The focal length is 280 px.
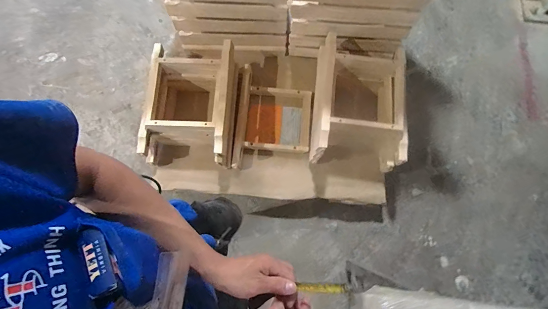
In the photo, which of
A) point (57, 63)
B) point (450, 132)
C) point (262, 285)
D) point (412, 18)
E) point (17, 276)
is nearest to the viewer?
point (17, 276)

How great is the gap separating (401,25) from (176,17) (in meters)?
0.938

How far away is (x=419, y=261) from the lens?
1.287 meters

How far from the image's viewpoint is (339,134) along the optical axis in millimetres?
1147

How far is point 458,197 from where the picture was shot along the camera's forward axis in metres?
1.342

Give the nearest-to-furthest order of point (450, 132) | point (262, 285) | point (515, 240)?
point (262, 285) < point (515, 240) < point (450, 132)

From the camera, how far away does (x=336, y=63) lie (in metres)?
1.134

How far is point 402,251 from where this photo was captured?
4.275 feet

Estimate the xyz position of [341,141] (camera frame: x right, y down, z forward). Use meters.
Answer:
(0.290, -0.056, 1.221)

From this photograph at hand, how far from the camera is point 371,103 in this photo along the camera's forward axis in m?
1.385

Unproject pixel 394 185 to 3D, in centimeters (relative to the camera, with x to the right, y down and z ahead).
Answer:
(59.5, 15.4, 139.9)

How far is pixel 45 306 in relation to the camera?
0.188 metres

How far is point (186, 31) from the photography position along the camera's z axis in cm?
131.6

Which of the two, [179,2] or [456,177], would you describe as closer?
[179,2]

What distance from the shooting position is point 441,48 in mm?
1564

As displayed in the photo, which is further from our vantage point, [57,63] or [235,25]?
[57,63]

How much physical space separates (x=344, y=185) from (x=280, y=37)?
2.404 ft

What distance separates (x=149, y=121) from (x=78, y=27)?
1091mm

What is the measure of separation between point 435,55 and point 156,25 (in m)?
1.587

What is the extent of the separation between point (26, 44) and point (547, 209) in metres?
2.975

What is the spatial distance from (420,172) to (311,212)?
57.3 cm

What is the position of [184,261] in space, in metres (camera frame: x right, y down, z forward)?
(-0.119, 0.141, 0.376)

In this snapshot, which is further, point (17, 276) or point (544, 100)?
point (544, 100)
